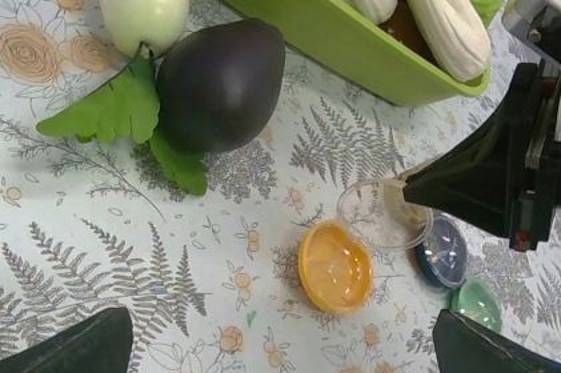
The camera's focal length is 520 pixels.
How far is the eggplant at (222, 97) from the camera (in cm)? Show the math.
Actual span ≈ 8.0 cm
Endpoints: (218, 26), (225, 151)
Span in the image = √((225 - 218)² + (151 - 26)²) = 125 px
Distance from the camera = focal length × actual span / span in the image = 520 × 8.0 / 125 = 33.3 cm
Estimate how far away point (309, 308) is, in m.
0.407
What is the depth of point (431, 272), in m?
0.495
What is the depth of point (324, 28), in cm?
42.7
